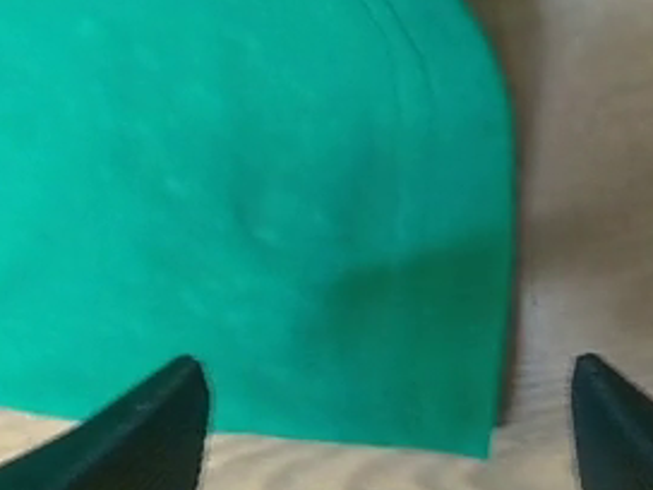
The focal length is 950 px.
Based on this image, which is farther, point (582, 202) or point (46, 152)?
point (46, 152)

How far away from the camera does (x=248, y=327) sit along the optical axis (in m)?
0.185

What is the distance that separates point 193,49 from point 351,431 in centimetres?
7.8

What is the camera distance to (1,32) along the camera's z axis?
180mm

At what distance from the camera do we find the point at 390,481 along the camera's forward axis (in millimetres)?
188

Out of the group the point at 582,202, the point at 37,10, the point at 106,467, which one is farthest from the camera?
the point at 37,10

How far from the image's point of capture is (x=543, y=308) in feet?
0.527

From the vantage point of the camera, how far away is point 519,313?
16.3 centimetres

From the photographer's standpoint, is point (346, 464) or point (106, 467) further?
point (346, 464)

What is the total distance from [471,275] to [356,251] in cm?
2.1

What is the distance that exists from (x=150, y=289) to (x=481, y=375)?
68 millimetres

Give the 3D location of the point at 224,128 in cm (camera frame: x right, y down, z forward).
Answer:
(-1.8, -2.1, 17.0)

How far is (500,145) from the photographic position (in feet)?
0.495

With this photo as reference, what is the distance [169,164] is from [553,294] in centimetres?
7.4

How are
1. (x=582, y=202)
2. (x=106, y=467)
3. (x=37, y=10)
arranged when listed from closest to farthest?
(x=106, y=467), (x=582, y=202), (x=37, y=10)

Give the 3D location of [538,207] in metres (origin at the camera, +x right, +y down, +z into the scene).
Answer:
(0.035, -0.006, 0.154)

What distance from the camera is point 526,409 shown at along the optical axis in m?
0.169

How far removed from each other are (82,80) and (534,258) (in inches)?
3.47

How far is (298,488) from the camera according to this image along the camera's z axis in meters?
0.198

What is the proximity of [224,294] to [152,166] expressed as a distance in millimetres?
28

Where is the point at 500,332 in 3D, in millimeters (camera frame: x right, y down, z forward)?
(31, 15, 165)

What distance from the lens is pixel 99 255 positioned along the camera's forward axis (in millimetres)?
192

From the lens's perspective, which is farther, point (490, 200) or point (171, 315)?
point (171, 315)
